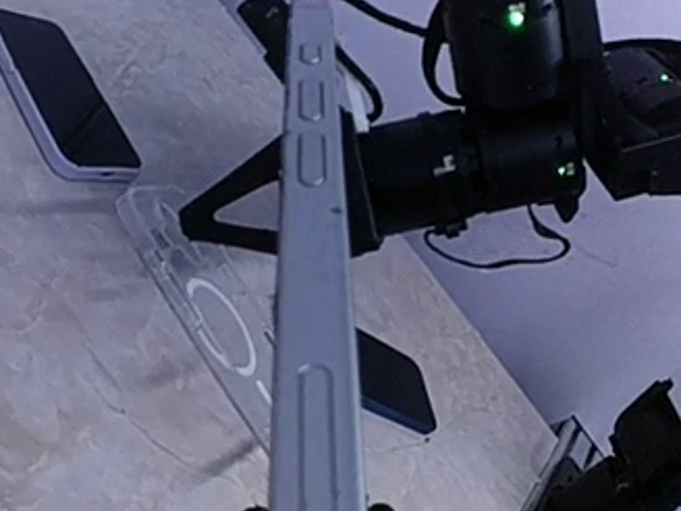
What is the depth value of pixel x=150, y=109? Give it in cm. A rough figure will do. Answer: Approx. 55 cm.
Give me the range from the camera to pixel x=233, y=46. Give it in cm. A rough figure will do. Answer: Approx. 79 cm.
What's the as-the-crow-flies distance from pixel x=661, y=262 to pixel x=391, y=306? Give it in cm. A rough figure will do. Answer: Approx. 32 cm.
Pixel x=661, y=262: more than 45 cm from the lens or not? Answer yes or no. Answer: Yes.
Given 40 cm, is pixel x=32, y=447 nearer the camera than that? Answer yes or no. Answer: Yes.
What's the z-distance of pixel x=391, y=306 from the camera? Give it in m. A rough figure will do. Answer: Approx. 0.64 m.
